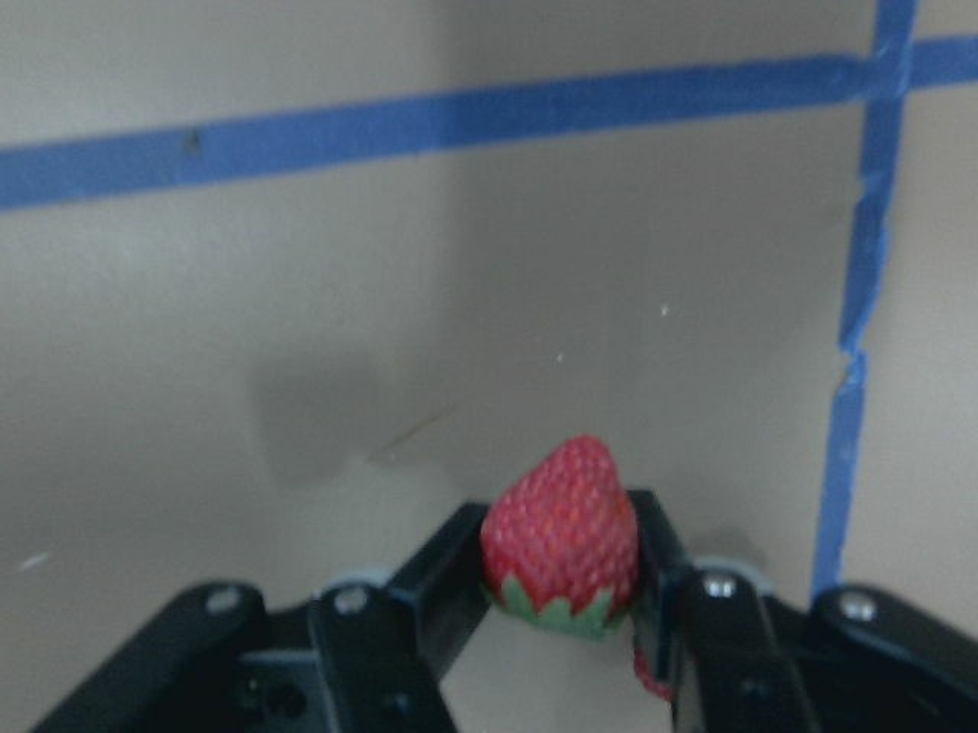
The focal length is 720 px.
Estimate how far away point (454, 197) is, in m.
0.137
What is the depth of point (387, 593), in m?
0.110
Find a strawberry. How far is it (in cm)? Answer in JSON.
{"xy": [558, 538], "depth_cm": 12.7}
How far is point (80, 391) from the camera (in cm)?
13.4
